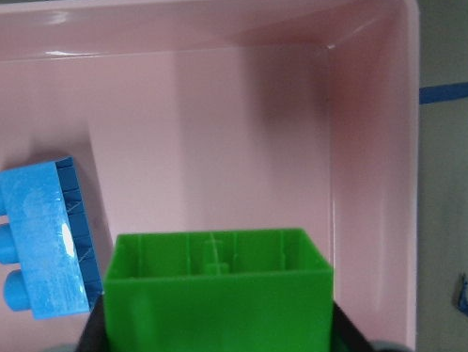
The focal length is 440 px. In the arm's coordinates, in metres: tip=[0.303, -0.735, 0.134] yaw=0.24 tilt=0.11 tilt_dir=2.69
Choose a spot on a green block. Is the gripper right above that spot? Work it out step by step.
Green block: at (226, 305)
Where the gripper would land: (212, 312)
Offset right in the image ≈ 0.005 m
Offset up in the image ≈ 0.019 m
Image right, in the arm's axes = (cos(yaw), sin(yaw)) = (cos(0.24), sin(0.24)) = (0.971, 0.238)
Image up, in the arm's axes = (-sin(yaw), cos(yaw)) = (-0.238, 0.971)
Move = offset right * image right + offset up * image up = 0.005 * (0.971, 0.238) + 0.019 * (-0.238, 0.971) = (0.000, 0.020) m
Target = tip + move = (0.303, -0.735) + (0.000, 0.020) = (0.303, -0.715) m
Length of the move = sqrt(0.000^2 + 0.020^2) = 0.02000 m
Lined up (within 0.02 m)? 0.02000 >= 0.02, so no
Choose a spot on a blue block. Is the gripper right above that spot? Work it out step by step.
Blue block: at (45, 237)
Where the gripper would land: (212, 312)
Offset right in the image ≈ -0.100 m
Offset up in the image ≈ 0.007 m
Image right, in the arm's axes = (cos(yaw), sin(yaw)) = (cos(0.24), sin(0.24)) = (0.971, 0.238)
Image up, in the arm's axes = (-sin(yaw), cos(yaw)) = (-0.238, 0.971)
Move = offset right * image right + offset up * image up = -0.100 * (0.971, 0.238) + 0.007 * (-0.238, 0.971) = (-0.099, -0.017) m
Target = tip + move = (0.303, -0.735) + (-0.099, -0.017) = (0.204, -0.752) m
Length of the move = sqrt((-0.099)^2 + (-0.017)^2) = 0.100 m
Lined up (within 0.02 m)? 0.100 >= 0.02, so no
